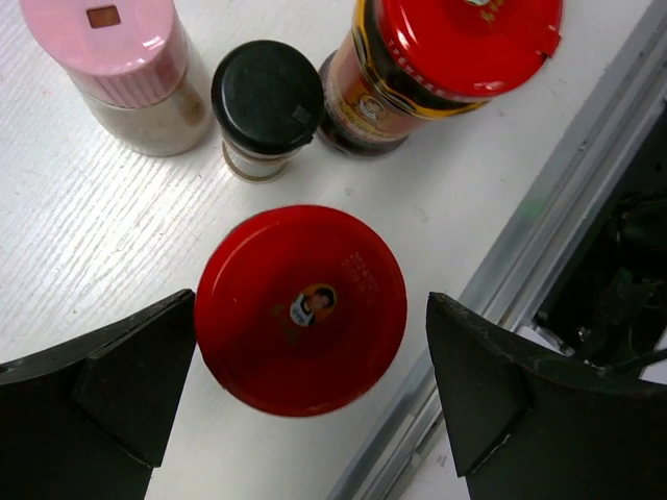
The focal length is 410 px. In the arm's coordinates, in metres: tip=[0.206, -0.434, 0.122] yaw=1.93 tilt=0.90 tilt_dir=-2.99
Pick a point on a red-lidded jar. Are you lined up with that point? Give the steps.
Red-lidded jar: pixel (415, 63)
Going straight down, the gripper lands at: (310, 299)
Gap right in the picture ≈ 0.028 m
Gap up in the picture ≈ 0.077 m
Picture right, in the arm's axes = (cos(yaw), sin(yaw)) = (cos(1.93), sin(1.93)) = (-0.352, 0.936)
Picture up, in the arm's axes = (-sin(yaw), cos(yaw)) = (-0.936, -0.352)
Move = gap right × picture right + gap up × picture up = 0.028 × (-0.352, 0.936) + 0.077 × (-0.936, -0.352) = (-0.082, -0.001) m
New position = tip + move = (0.206, -0.434) + (-0.082, -0.001) = (0.124, -0.435) m
Length of the move = √((-0.082)² + (-0.001)²) = 0.082 m
Lined up (within 0.02 m)? 0.082 ≥ 0.02, so no
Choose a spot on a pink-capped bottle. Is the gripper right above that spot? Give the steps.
Pink-capped bottle: pixel (126, 52)
Going straight down, the gripper lands at: (310, 299)
Gap right in the picture ≈ -0.062 m
Gap up in the picture ≈ 0.084 m
Picture right, in the arm's axes = (cos(yaw), sin(yaw)) = (cos(1.93), sin(1.93)) = (-0.352, 0.936)
Picture up, in the arm's axes = (-sin(yaw), cos(yaw)) = (-0.936, -0.352)
Move = gap right × picture right + gap up × picture up = -0.062 × (-0.352, 0.936) + 0.084 × (-0.936, -0.352) = (-0.057, -0.088) m
New position = tip + move = (0.206, -0.434) + (-0.057, -0.088) = (0.149, -0.522) m
Length of the move = √((-0.057)² + (-0.088)²) = 0.105 m
Lined up (within 0.02 m)? 0.105 ≥ 0.02, so no
